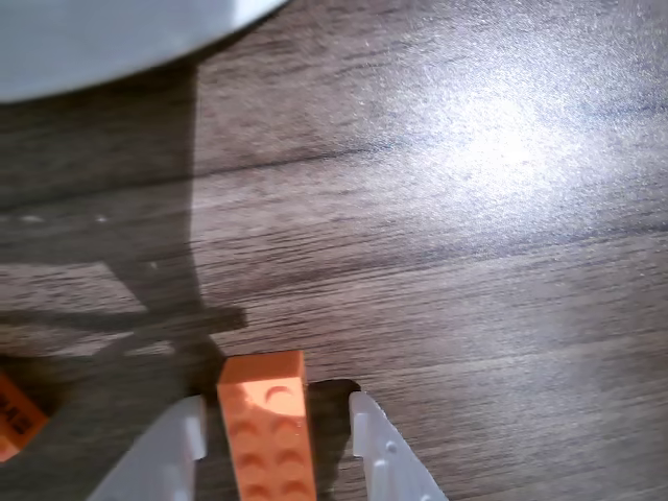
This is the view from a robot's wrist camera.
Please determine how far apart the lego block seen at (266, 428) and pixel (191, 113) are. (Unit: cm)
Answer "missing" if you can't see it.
6.9 centimetres
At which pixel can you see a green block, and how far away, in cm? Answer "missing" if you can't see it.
missing
